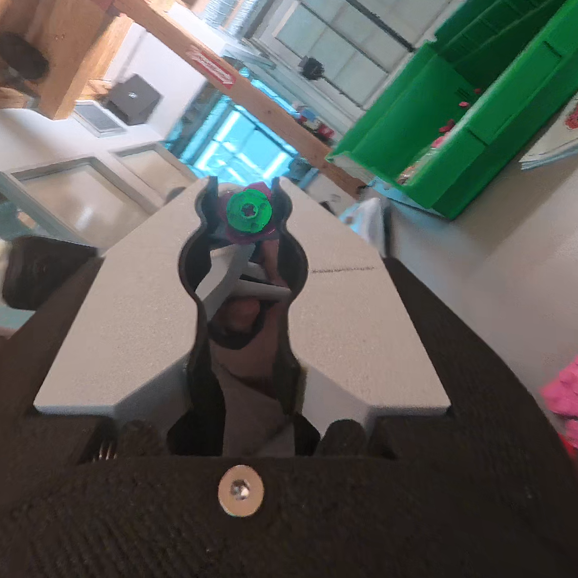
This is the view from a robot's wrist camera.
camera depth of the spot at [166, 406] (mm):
73
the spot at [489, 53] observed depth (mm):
438
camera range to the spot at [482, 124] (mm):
289
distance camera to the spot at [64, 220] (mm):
2616
